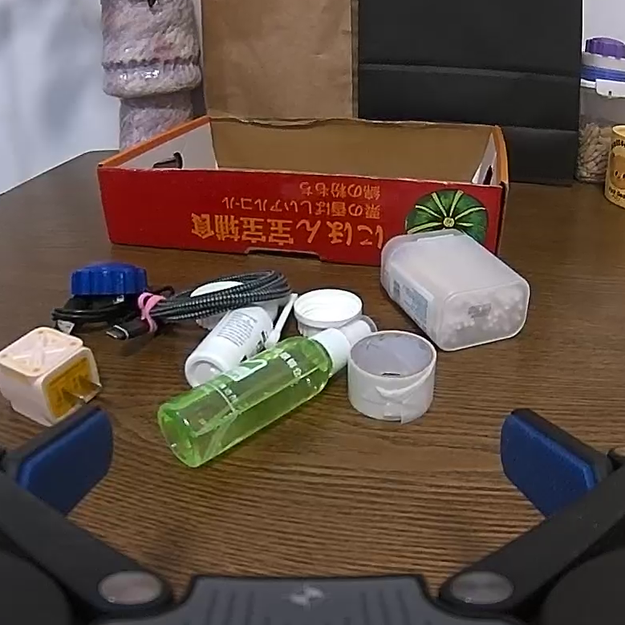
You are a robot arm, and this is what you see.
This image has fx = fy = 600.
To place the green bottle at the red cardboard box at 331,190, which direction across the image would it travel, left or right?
Right.
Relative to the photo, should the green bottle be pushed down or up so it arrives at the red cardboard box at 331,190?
Up.
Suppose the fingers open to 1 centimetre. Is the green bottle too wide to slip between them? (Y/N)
Y.
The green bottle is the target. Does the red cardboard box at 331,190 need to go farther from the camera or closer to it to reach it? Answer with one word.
Closer.
